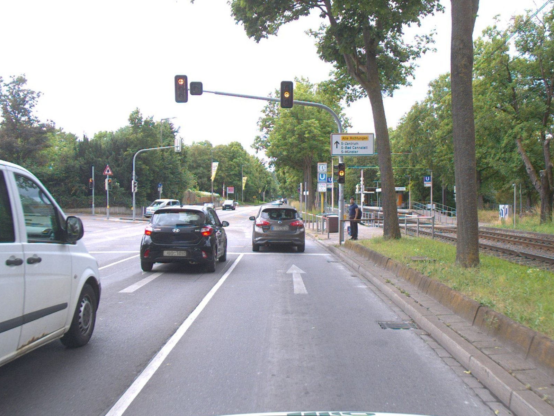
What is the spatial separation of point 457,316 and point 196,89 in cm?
1754

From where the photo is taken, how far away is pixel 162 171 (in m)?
63.7

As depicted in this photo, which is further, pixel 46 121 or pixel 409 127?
pixel 409 127

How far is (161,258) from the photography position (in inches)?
494

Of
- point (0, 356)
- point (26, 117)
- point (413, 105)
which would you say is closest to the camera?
point (0, 356)

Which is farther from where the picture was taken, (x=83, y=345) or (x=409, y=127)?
(x=409, y=127)

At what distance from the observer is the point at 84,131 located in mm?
55785

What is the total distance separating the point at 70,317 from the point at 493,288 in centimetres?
551

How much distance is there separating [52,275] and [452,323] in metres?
4.50

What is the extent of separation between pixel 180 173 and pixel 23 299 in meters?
68.0

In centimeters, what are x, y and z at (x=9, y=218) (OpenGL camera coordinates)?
(-217, -8, -463)

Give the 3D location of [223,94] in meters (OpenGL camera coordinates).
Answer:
(-2.21, 4.43, -23.02)

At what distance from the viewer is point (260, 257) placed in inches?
660

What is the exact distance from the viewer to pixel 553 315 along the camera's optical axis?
5.80 m

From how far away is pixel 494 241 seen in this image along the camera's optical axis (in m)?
25.1

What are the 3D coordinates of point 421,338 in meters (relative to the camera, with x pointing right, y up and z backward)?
(1.69, -1.45, -6.50)

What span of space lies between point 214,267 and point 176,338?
20.4 feet

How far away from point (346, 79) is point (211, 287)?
43.2ft

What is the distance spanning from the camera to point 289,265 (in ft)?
47.5

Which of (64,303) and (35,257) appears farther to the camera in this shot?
(64,303)

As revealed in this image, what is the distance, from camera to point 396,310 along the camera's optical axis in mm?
8336

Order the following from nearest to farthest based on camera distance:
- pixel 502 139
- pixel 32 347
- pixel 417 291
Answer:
pixel 32 347
pixel 417 291
pixel 502 139

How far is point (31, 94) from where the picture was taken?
53.4m
